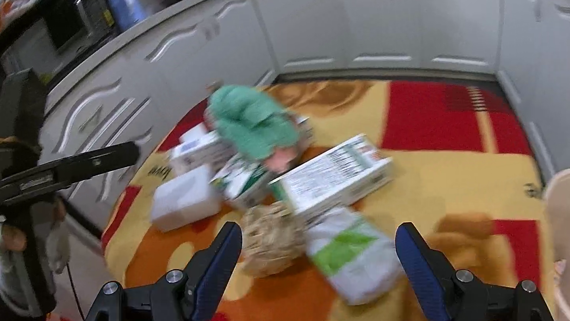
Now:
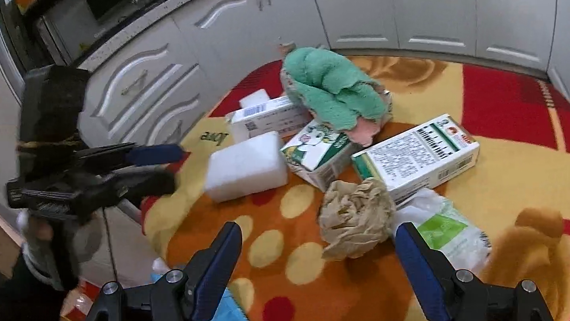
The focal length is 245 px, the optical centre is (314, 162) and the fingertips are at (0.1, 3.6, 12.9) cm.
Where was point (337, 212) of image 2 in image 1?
[249, 234]
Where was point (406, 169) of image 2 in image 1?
[317, 191]
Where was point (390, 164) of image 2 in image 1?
[302, 187]
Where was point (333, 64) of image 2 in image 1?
[251, 99]
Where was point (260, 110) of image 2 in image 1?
[195, 145]
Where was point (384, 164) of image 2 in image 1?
[298, 187]
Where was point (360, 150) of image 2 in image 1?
[278, 176]
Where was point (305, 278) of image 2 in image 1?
[236, 294]
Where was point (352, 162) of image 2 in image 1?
[270, 188]
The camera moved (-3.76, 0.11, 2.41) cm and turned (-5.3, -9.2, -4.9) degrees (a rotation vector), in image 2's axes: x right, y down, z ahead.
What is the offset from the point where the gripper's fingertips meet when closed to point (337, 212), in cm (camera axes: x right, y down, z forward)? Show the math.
In image 1: (249, 234)
Lens distortion: too large to triangulate
Estimated depth ≈ 15.3 cm
Right of the camera = (x - centre x) · depth / focal length = (337 - 314) · 15.3 / 245 = 1.4 cm
Down from the camera = (y - centre y) · depth / focal length = (212 - 162) · 15.3 / 245 = 3.1 cm
Offset = (right, down, depth) - fingertips = (1.4, 3.1, 15.3) - (0.1, 3.6, 12.9) = (1.3, -0.5, 2.4) cm
Between the fingers? no
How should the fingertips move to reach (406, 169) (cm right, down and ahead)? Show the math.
In image 1: (317, 191)
Lens distortion: too large to triangulate
Estimated depth ≈ 18.2 cm
Right of the camera ≈ 7.2 cm
Down from the camera ≈ 0.6 cm
Offset = (right, down, depth) - fingertips = (7.2, 0.6, 18.2) - (0.1, 3.6, 12.9) = (7.1, -3.0, 5.3) cm
Between the fingers? no
